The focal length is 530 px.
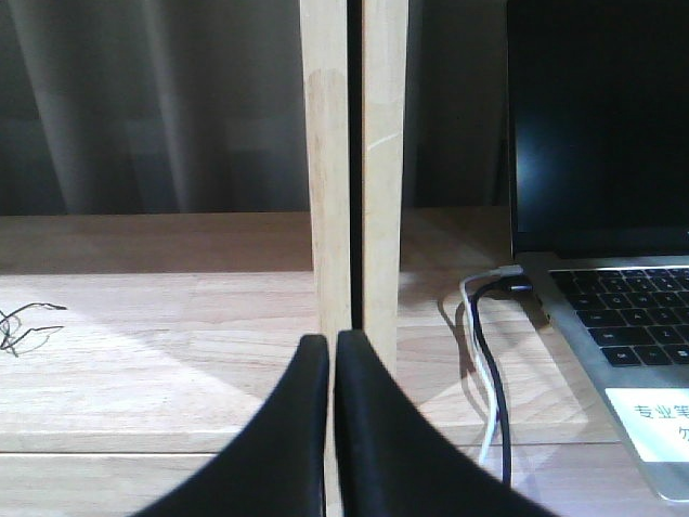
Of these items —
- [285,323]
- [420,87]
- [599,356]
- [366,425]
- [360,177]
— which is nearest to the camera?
[366,425]

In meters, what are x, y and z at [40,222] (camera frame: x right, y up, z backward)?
(-0.333, 0.039, -0.586)

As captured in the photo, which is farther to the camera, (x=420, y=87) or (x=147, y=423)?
(x=420, y=87)

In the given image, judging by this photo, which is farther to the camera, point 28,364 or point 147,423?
point 28,364

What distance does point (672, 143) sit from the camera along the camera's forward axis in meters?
0.453

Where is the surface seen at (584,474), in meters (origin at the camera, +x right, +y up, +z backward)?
(0.145, -0.131, -0.339)

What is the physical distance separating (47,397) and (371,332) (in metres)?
0.213

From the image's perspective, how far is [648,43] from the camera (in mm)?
443

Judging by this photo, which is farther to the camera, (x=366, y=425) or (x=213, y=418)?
(x=213, y=418)

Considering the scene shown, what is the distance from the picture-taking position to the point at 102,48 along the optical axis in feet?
1.888

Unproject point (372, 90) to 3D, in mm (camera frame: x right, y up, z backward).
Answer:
(11, 70, -221)

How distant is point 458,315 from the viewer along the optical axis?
40.8cm

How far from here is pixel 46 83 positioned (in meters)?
0.589

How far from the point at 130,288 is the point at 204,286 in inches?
2.45

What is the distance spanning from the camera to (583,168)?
453 mm

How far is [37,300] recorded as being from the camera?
44.0 cm

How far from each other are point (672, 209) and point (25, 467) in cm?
51.2

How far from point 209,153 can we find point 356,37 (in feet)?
1.487

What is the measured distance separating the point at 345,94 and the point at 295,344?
0.209 m

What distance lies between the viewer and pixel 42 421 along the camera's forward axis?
12.75 inches

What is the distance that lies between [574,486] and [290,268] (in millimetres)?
267

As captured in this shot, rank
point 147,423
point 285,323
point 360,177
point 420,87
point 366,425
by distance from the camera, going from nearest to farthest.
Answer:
1. point 366,425
2. point 360,177
3. point 147,423
4. point 285,323
5. point 420,87

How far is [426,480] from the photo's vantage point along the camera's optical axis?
0.067m
